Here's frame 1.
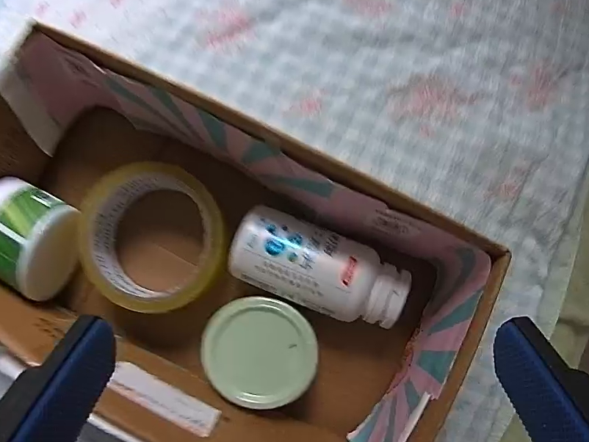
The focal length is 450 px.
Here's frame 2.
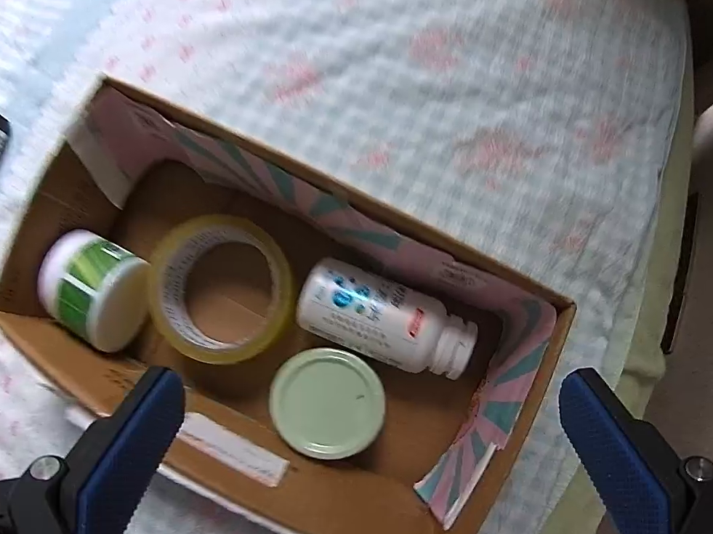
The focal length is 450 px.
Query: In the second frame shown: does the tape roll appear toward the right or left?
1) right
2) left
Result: 2
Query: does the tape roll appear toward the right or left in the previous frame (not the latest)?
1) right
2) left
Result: 2
